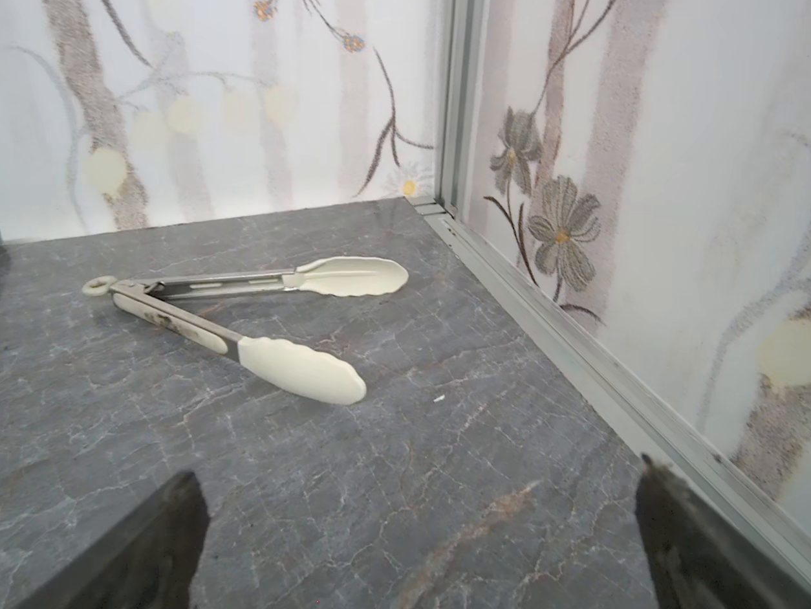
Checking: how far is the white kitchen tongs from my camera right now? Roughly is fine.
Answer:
Approx. 265 millimeters
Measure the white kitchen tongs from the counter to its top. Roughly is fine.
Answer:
Approx. 31 millimeters
